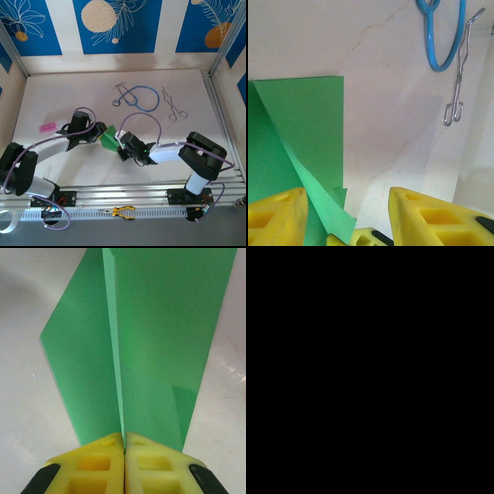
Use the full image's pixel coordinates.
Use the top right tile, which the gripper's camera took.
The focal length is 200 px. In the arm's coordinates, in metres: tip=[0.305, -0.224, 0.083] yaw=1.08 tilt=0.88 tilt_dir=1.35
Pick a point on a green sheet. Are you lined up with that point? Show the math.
Green sheet: pixel (298, 123)
Where the gripper would land, going straight down: (272, 159)
Error right in the picture: about 0.022 m
Error up in the picture: about 0.022 m
Picture right, in the arm's axes = (cos(yaw), sin(yaw)) = (cos(1.08), sin(1.08)) = (0.471, 0.882)
Picture up, in the arm's axes = (-sin(yaw), cos(yaw)) = (-0.882, 0.471)
Move = error right * picture right + error up * picture up = 0.022 * (0.471, 0.882) + 0.022 * (-0.882, 0.471) = (-0.009, 0.030) m
Goal = tip + move = (0.305, -0.224) + (-0.009, 0.030) = (0.296, -0.194) m
Length of the move = sqrt((-0.009)^2 + 0.030^2) = 0.031 m
Lined up (within 0.02 m)? 0.031 >= 0.02, so no
